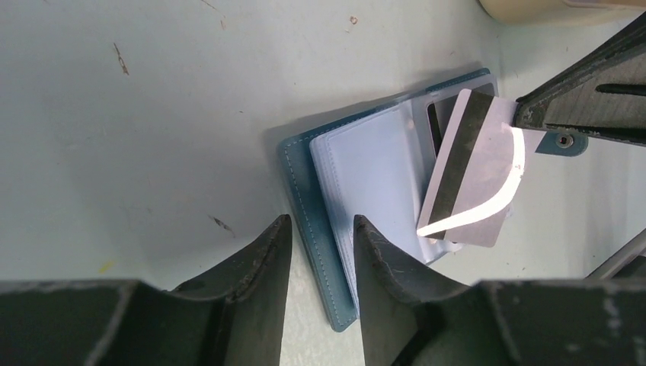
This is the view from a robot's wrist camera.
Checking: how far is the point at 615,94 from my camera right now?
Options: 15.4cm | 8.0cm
15.4cm

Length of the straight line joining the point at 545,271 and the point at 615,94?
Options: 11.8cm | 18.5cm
18.5cm

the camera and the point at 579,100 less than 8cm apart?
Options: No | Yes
No

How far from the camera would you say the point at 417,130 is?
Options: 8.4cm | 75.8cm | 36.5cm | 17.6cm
17.6cm

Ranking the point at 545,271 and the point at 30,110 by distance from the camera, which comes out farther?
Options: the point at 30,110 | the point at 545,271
the point at 545,271

